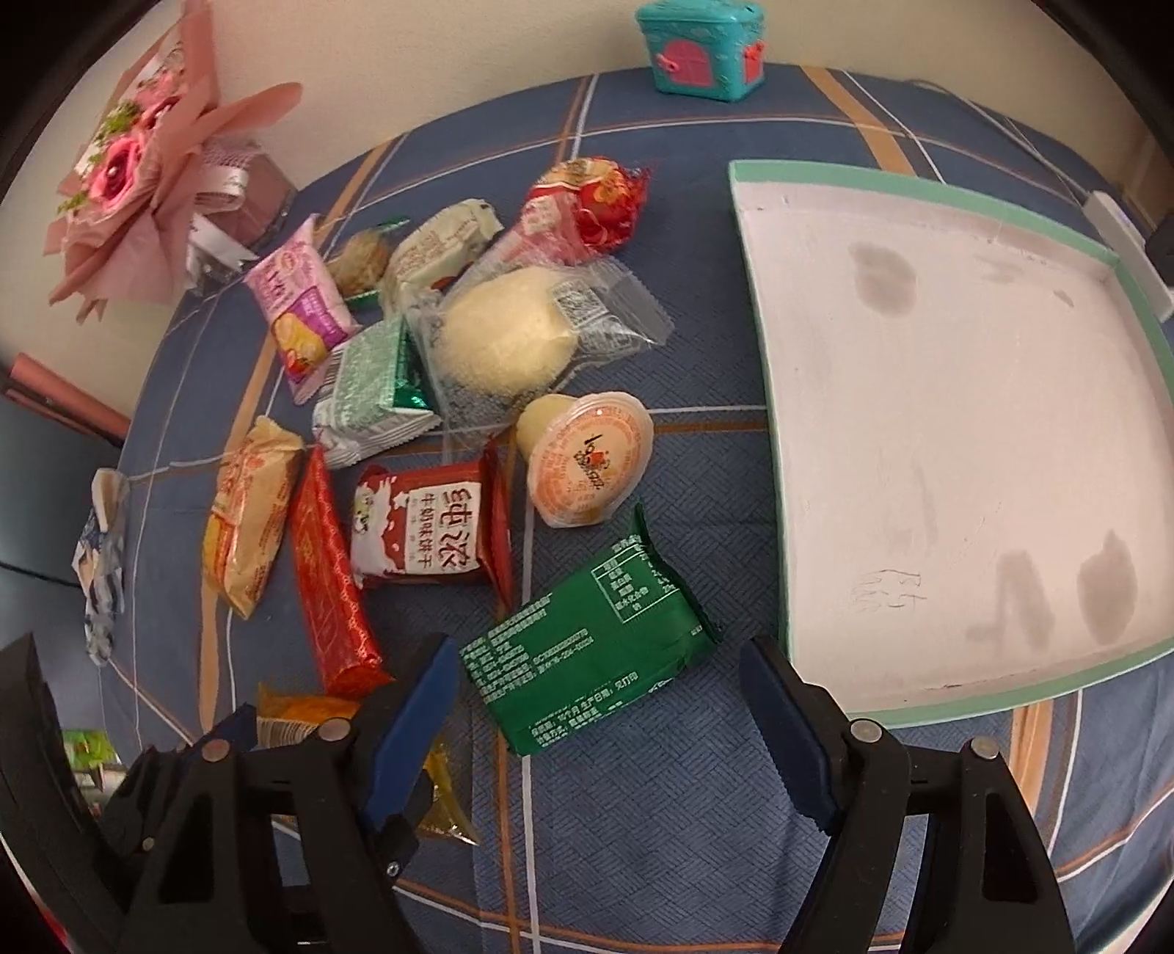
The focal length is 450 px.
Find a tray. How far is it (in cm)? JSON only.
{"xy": [930, 422], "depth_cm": 13.5}
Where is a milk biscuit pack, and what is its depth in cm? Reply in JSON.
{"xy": [417, 529], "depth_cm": 15.2}
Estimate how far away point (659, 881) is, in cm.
12.1
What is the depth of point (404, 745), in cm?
7.4
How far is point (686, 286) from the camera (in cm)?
17.4
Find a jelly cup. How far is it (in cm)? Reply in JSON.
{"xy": [587, 458], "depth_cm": 14.0}
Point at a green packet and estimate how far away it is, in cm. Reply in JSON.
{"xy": [594, 652], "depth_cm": 12.5}
